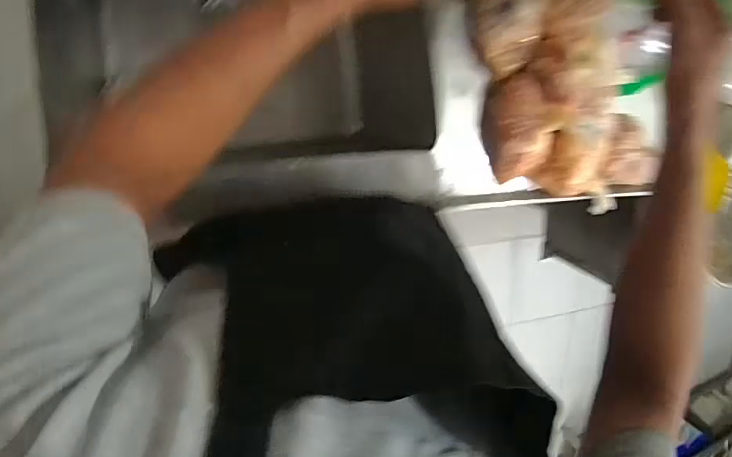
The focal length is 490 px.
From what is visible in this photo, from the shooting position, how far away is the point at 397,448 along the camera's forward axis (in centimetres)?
18.2

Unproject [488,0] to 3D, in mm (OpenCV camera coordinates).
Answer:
(144, -241, 470)

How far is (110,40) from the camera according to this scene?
64.6 centimetres

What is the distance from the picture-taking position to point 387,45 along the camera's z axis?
0.765m

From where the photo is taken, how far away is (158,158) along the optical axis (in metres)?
0.299

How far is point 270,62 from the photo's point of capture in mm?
311

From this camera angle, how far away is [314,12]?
1.003ft

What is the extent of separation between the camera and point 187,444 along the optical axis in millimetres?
147

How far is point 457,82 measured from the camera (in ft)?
1.631

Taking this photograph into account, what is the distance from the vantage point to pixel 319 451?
0.164 meters
